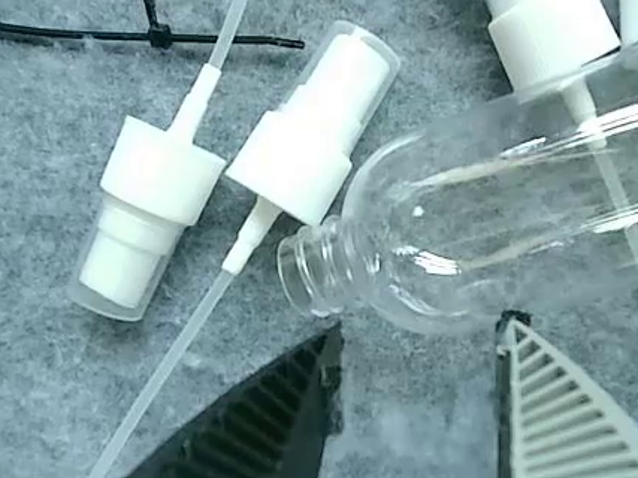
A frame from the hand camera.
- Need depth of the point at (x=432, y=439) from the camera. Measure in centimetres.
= 15.0
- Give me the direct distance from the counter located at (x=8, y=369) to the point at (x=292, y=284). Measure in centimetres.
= 7.3
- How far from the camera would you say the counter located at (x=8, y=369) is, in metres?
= 0.169
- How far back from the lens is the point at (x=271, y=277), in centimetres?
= 15.9
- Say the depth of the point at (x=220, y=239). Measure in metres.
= 0.162
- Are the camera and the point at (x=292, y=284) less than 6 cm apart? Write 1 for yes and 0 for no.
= 0
